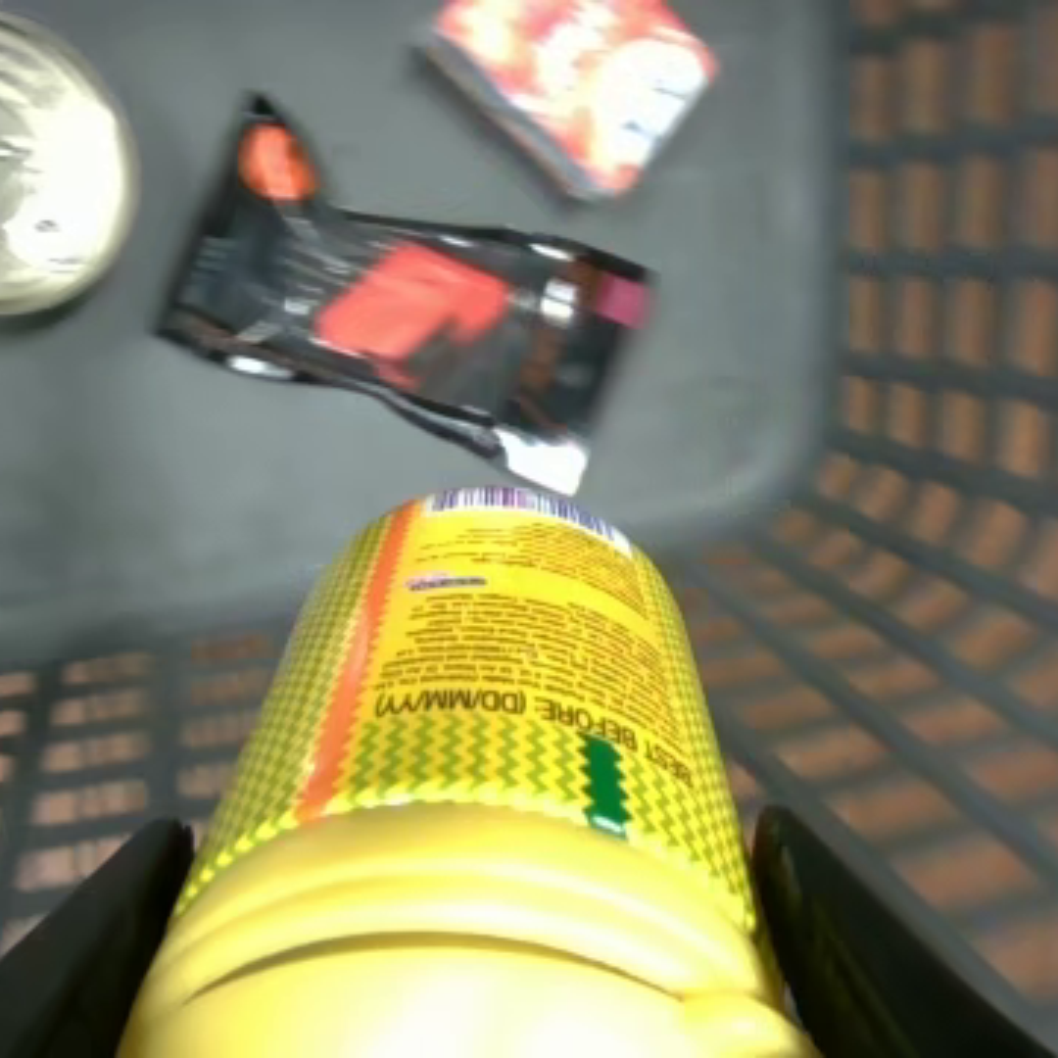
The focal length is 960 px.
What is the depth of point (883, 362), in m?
0.334
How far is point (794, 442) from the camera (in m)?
0.361
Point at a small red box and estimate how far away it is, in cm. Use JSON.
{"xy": [586, 72], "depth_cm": 27.6}
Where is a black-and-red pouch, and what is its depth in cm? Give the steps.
Pixel: (462, 321)
Edges: (200, 213), (607, 382)
Span in pixels = √((607 − 200)² + (382 − 213)²) = 441 px
True span ≈ 13.9 cm
Distance = focal length × true span / span in pixels = 960 × 13.9 / 441 = 30.3 cm
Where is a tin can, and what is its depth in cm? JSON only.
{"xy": [468, 894], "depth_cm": 6.3}
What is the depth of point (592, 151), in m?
0.284
